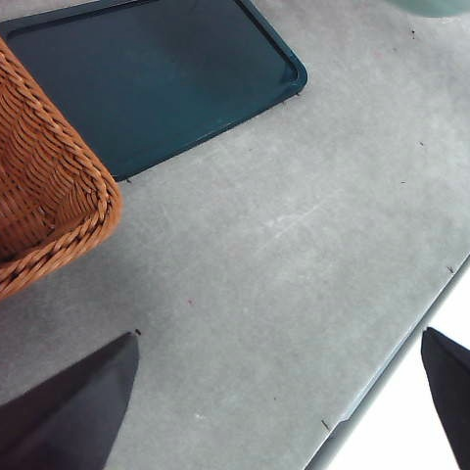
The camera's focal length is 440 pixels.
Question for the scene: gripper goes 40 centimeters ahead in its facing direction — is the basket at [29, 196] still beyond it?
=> no
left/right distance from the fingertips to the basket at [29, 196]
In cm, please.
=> Estimate: 17.7 centimeters to the left.
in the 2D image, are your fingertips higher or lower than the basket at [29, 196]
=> In the 2D image, the fingertips appear lower than the basket at [29, 196].
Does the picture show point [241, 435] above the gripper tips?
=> No.
